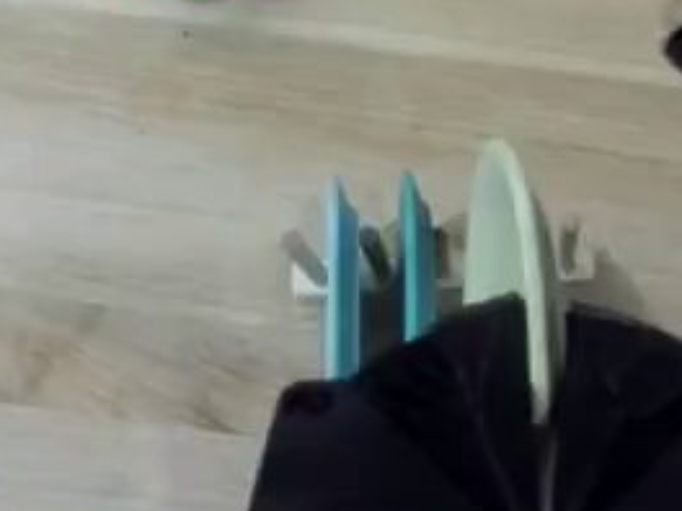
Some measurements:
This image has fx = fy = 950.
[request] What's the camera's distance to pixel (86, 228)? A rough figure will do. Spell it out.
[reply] Seventeen inches.
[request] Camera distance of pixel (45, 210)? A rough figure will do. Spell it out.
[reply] Eighteen inches.
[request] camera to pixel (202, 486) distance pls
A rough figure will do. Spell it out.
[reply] Sixteen inches.
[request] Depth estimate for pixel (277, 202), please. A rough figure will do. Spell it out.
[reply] Seventeen inches.
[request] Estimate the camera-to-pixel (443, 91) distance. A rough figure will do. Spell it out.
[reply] Seventeen inches.
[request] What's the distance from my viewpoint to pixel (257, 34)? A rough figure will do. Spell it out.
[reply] Eighteen inches.
